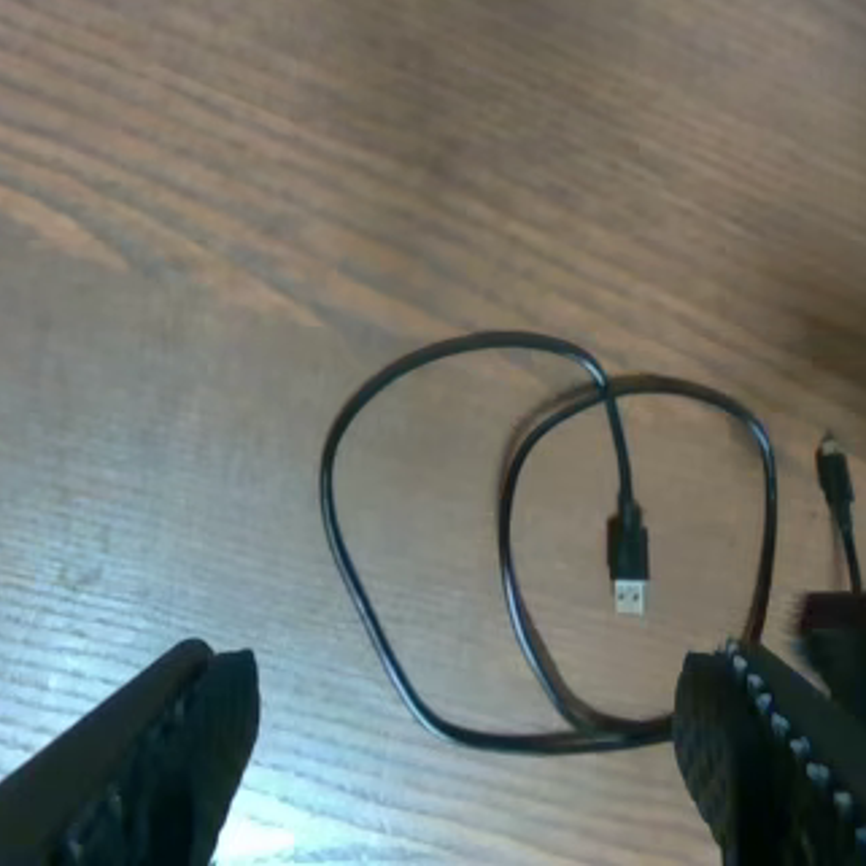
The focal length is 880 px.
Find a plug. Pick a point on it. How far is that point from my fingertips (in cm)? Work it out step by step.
Where the fingertips would meet: at (464, 691), depth ~ 9.5 cm
Plug: at (624, 532), depth ~ 34.7 cm
Forward = object depth - fingertip depth = 34.7 - 9.5 = 25.2 cm
Right of the fingertips ~ 6.1 cm
Down from the fingertips ~ 2.6 cm
Distance = sqrt(forward**2 + right**2 + down**2) = sqrt(25.2**2 + 6.1**2 + 2.6**2) = 26.1 cm
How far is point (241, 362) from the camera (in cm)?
31.7
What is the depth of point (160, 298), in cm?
31.1
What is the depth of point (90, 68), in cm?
30.6
